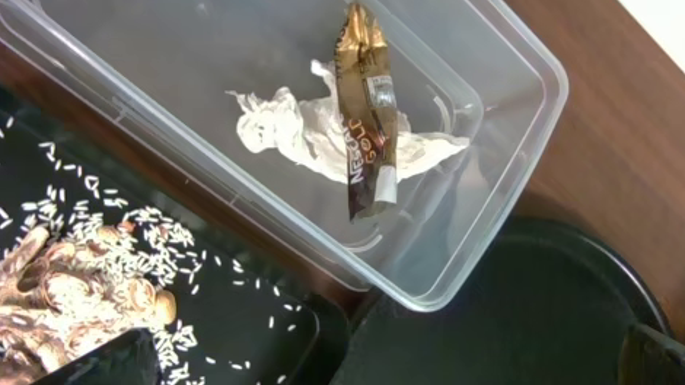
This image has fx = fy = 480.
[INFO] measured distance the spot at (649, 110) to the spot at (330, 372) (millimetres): 410
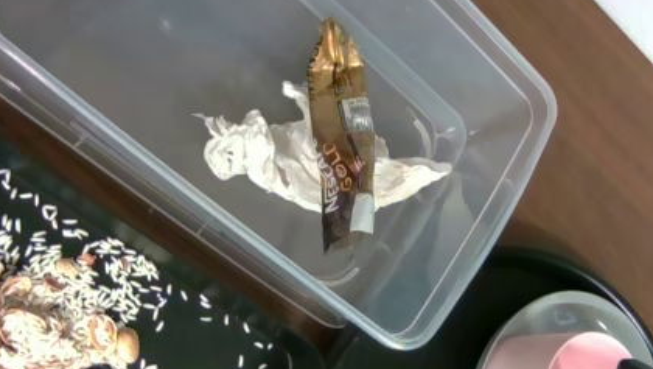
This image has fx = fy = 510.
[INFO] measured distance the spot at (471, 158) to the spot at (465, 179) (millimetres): 21
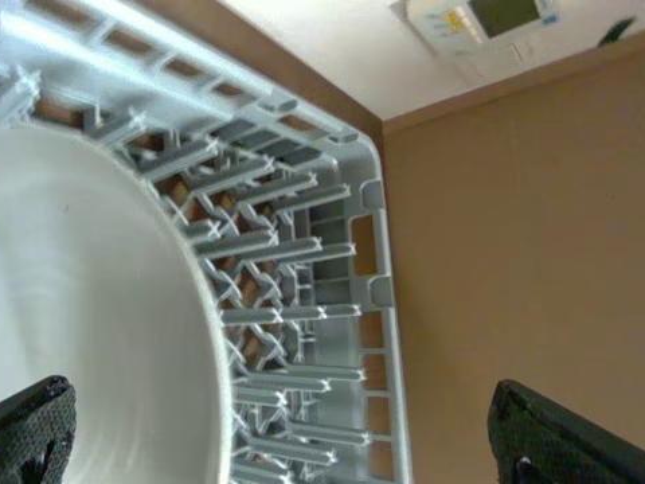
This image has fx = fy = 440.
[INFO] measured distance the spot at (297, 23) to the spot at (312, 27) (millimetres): 19
